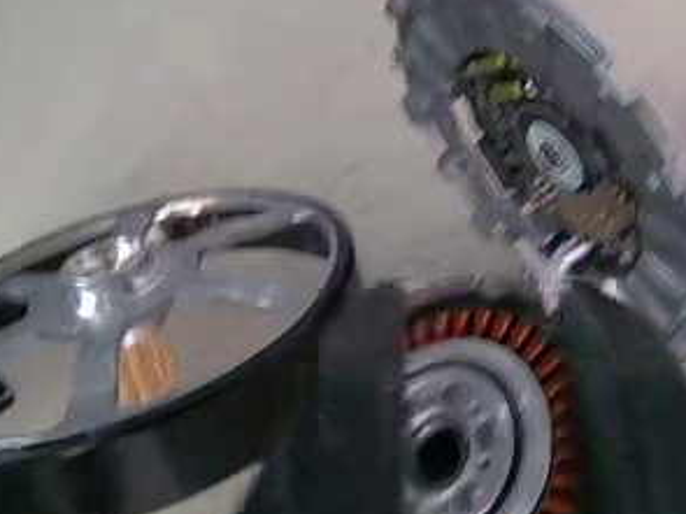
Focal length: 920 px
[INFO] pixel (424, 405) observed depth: 21.9 centimeters
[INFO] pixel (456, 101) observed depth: 19.5 centimeters
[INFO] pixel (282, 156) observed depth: 33.8 centimeters
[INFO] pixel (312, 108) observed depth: 34.1 centimeters
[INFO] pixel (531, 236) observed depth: 20.3 centimeters
